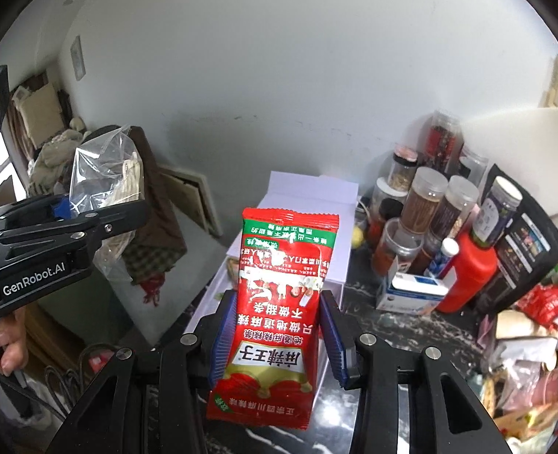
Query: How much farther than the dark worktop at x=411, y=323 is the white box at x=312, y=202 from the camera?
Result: 180 mm.
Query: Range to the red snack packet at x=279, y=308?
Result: 110 mm.
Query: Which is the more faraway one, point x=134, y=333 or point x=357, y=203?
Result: Point x=134, y=333.
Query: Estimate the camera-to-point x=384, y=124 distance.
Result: 429 mm.
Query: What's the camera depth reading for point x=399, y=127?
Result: 413 mm.
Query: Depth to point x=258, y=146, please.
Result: 663 mm.
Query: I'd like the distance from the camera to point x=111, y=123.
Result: 1100 mm.
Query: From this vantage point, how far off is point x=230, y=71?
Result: 525 mm.
